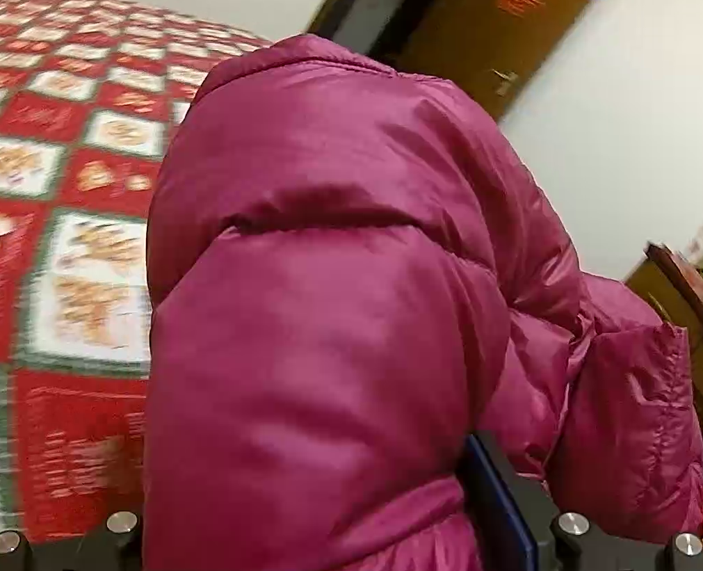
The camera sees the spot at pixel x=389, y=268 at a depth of 8.4 centimetres.
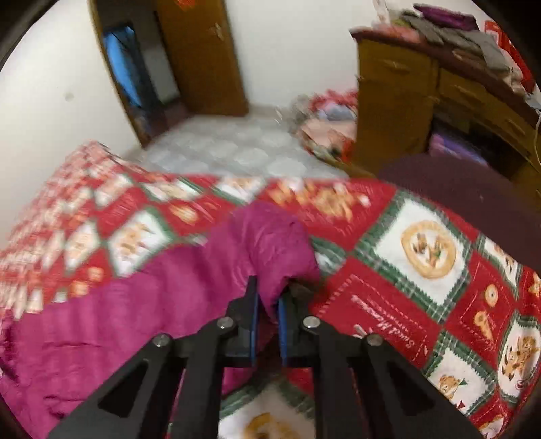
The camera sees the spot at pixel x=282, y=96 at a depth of 153.1 centimetres.
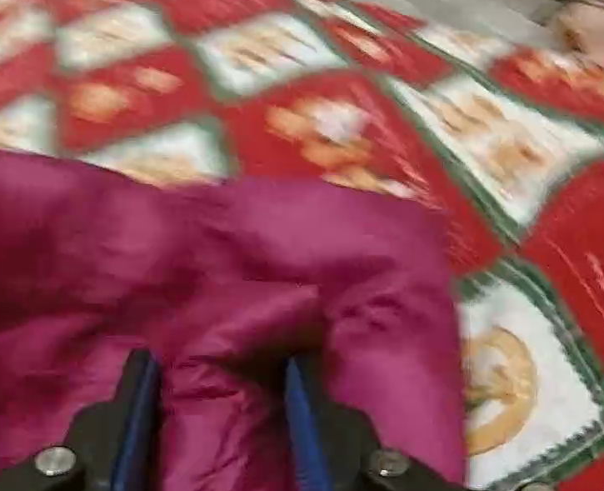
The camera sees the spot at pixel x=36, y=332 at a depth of 11.6 centimetres.
